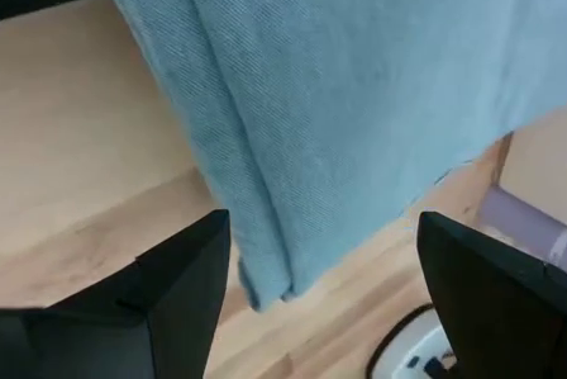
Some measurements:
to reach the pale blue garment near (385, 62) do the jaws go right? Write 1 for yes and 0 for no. 1
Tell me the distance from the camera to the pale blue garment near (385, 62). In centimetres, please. approximately 14.5 cm
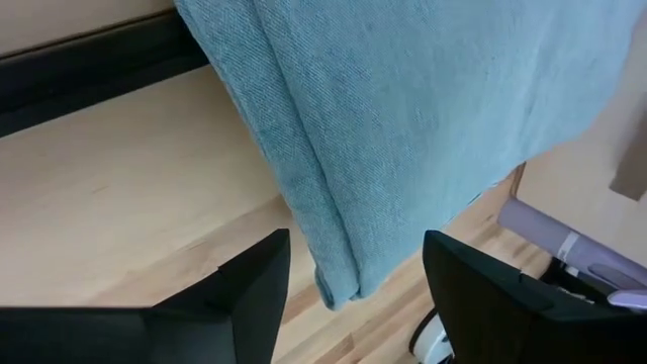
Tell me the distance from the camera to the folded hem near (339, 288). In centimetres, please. approximately 16.2 cm
